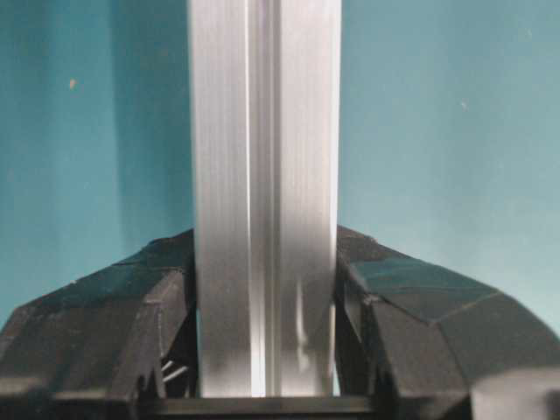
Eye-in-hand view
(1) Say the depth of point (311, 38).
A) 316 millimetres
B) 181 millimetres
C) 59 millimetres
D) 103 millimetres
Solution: D
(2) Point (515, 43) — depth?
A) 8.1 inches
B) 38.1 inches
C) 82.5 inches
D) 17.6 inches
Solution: A
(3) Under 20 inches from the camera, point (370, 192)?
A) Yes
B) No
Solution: A
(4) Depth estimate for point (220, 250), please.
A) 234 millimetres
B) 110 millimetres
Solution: B
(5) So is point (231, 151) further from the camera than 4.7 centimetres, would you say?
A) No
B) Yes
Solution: B
